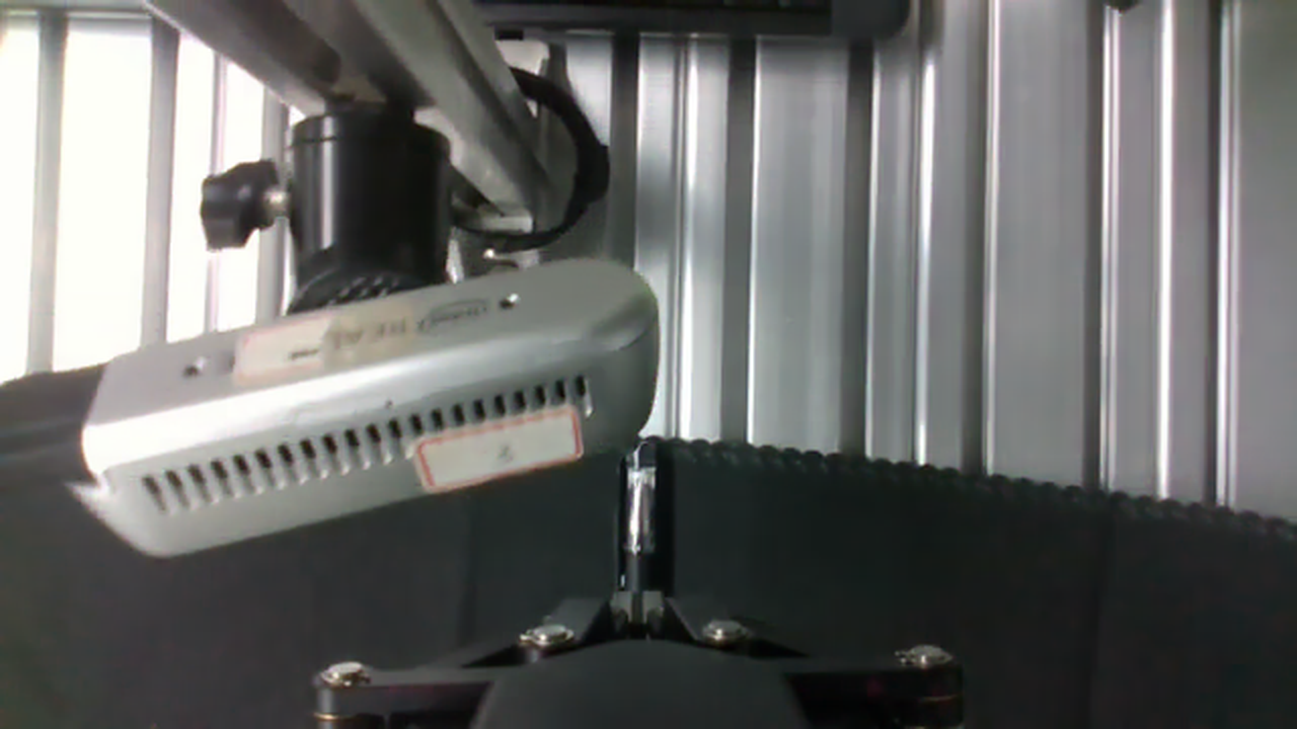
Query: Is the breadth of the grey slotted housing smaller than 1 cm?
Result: No
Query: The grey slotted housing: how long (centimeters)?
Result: 7.8 cm
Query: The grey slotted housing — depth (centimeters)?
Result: 12.6 cm
